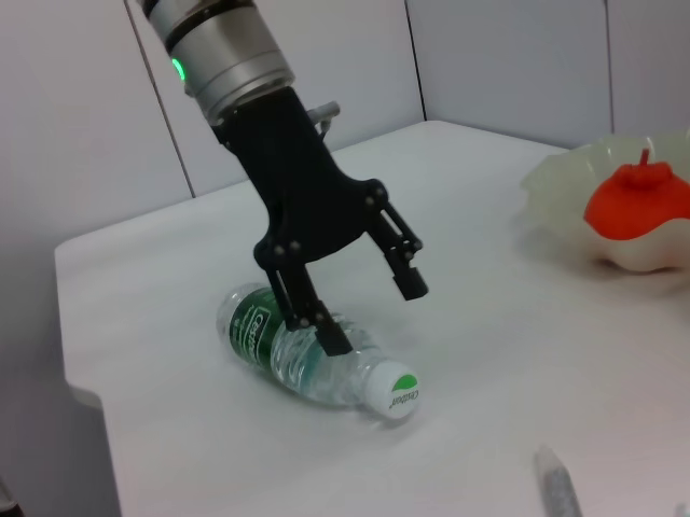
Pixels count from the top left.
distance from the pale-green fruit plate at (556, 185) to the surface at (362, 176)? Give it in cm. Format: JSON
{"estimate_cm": 34.1}
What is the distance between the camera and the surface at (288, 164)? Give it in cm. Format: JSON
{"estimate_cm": 36.2}
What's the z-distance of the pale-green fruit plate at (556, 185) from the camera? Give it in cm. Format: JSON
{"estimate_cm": 59.9}
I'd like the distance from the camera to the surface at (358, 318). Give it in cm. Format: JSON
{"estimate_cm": 54.4}
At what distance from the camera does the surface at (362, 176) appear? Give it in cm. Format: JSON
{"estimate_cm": 88.9}
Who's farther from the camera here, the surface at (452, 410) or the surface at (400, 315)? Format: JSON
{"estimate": "surface at (400, 315)"}
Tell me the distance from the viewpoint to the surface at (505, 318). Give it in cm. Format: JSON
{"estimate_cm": 49.8}
